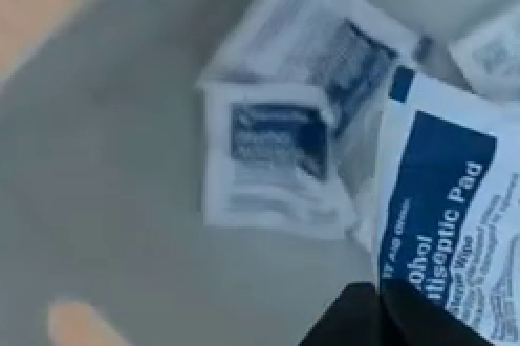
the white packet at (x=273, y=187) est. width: 36 mm
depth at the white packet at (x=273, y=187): 194 mm
